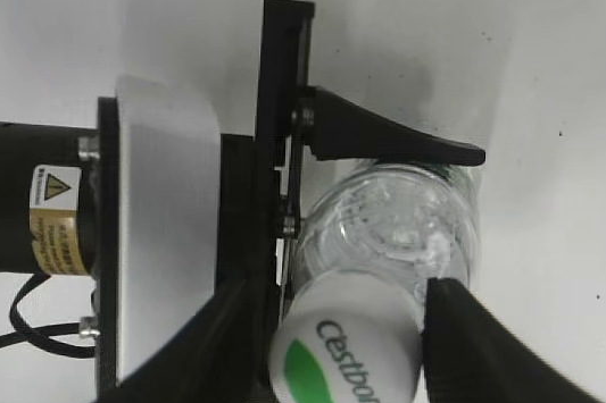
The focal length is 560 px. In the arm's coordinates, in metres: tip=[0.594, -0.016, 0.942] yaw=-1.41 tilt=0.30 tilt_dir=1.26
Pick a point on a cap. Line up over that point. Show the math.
Cap: at (343, 376)
Going straight down, the gripper lands at: (338, 320)
Error right in the image ≈ 0.004 m
Error up in the image ≈ -0.004 m
Image right, in the arm's axes = (cos(yaw), sin(yaw)) = (cos(-1.41), sin(-1.41)) = (0.160, -0.987)
Image up, in the arm's axes = (-sin(yaw), cos(yaw)) = (0.987, 0.160)
Move = error right × image right + error up × image up = 0.004 × (0.160, -0.987) + (-0.004) × (0.987, 0.160) = (-0.003, -0.005) m
Target = tip + move = (0.594, -0.016) + (-0.003, -0.005) = (0.591, -0.021) m
Distance to move = √((-0.003)² + (-0.005)²) = 0.006 m
Lined up already (within 0.02 m)? 0.006 < 0.02, so yes
